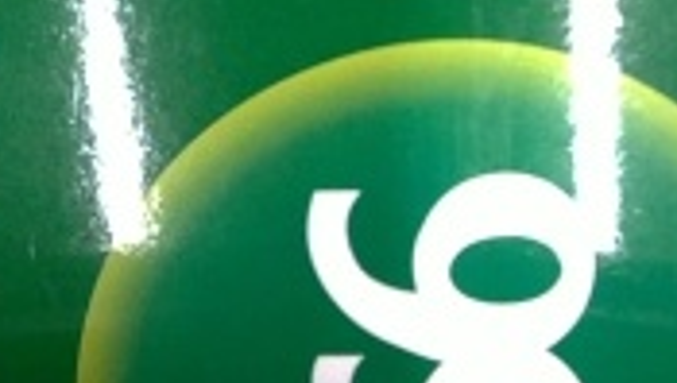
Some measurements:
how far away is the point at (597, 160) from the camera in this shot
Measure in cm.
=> The z-distance from the camera to the point at (597, 160) is 6.1 cm.
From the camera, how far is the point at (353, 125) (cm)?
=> The photo places the point at (353, 125) at a depth of 6.1 cm.
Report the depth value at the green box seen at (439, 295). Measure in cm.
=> The range from the camera to the green box seen at (439, 295) is 6.3 cm.
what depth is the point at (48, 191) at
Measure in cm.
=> In camera coordinates, the point at (48, 191) has a depth of 6.3 cm.
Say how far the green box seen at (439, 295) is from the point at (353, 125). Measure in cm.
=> The 3D distance between the green box seen at (439, 295) and the point at (353, 125) comes to 1.4 cm.
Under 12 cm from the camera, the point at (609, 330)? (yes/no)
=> yes
